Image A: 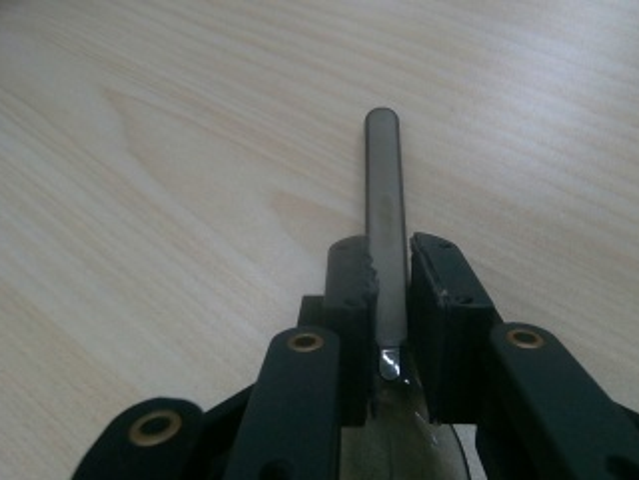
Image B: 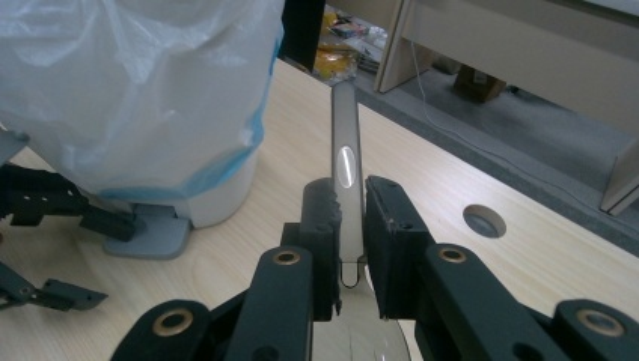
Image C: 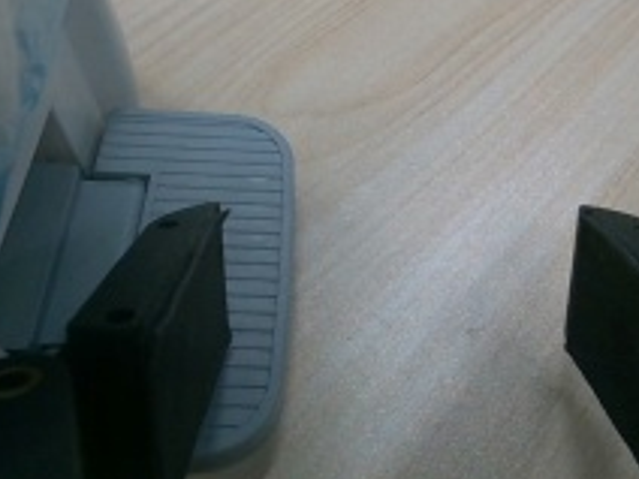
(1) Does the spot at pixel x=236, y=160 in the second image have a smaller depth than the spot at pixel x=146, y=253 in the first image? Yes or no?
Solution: No
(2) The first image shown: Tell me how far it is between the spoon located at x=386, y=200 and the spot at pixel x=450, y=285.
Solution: 36 millimeters
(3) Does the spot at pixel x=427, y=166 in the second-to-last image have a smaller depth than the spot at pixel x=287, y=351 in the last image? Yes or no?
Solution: No
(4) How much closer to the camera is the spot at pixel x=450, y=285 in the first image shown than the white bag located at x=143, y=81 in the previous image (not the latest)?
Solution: 96 millimeters
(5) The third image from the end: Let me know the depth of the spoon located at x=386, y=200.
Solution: 108 millimeters
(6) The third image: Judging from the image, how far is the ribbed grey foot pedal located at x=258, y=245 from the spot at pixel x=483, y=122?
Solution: 62 millimeters
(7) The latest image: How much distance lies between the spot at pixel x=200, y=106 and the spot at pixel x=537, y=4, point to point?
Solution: 92 millimeters
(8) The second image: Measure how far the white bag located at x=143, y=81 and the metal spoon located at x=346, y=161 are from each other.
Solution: 131 millimeters
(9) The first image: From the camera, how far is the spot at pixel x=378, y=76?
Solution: 166 millimeters
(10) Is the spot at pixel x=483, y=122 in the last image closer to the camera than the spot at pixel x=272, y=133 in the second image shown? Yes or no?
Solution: Yes
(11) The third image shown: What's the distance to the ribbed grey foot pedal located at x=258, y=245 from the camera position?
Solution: 119 millimeters
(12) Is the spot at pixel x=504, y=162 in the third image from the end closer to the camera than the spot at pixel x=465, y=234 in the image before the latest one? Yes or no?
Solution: Yes
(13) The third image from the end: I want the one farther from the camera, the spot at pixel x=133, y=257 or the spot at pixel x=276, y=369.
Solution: The spot at pixel x=133, y=257
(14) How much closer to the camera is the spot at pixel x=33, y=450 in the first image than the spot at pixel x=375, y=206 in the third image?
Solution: 30 millimeters
